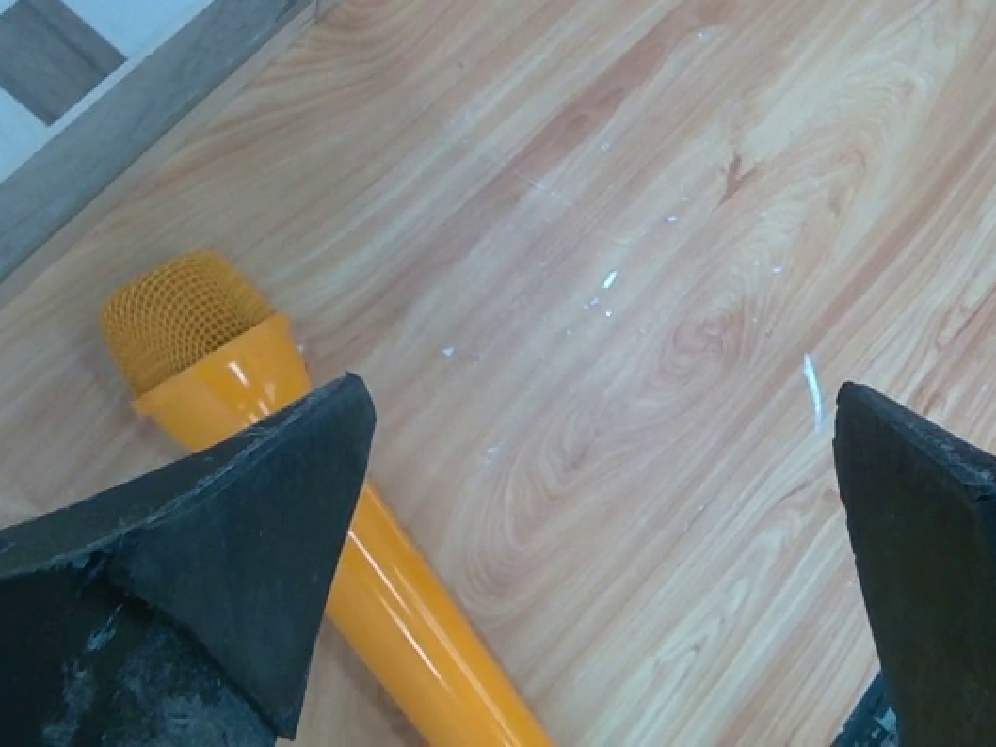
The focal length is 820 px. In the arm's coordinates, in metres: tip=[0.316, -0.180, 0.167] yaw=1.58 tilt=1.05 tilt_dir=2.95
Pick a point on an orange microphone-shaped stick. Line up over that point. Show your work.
Orange microphone-shaped stick: pixel (194, 332)
Spot straight below the gripper: (452, 401)
Offset right in the picture ~ -0.082 m
Offset up in the picture ~ 0.018 m
Picture right, in the arm's axes = (cos(yaw), sin(yaw)) = (cos(1.58), sin(1.58)) = (-0.009, 1.000)
Picture up, in the arm's axes = (-sin(yaw), cos(yaw)) = (-1.000, -0.009)
Move = offset right * picture right + offset up * picture up = -0.082 * (-0.009, 1.000) + 0.018 * (-1.000, -0.009) = (-0.017, -0.082) m
Goal = tip + move = (0.316, -0.180) + (-0.017, -0.082) = (0.299, -0.262) m
Distance to move = sqrt((-0.017)**2 + (-0.082)**2) = 0.084 m
Lined up already (within 0.02 m)? 0.084 >= 0.02, so no
